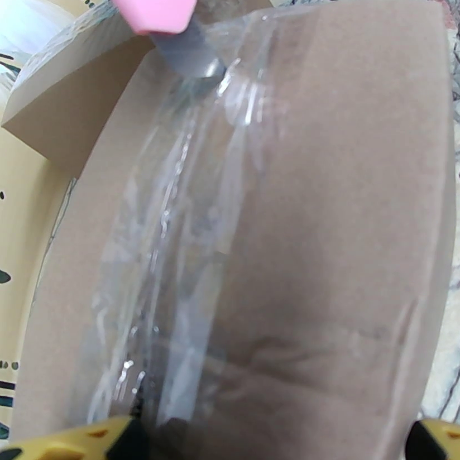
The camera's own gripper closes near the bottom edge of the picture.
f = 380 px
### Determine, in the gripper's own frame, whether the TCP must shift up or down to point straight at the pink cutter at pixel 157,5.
up

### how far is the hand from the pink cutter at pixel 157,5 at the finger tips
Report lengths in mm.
120 mm

